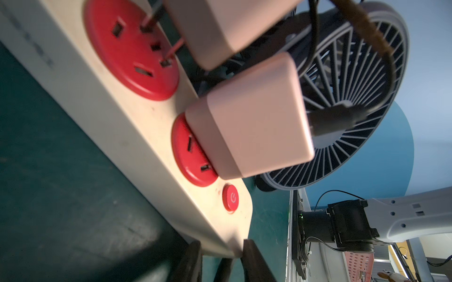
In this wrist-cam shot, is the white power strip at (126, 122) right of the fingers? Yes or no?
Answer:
no
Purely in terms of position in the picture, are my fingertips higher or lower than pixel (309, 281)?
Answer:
higher
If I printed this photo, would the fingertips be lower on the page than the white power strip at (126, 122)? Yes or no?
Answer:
yes
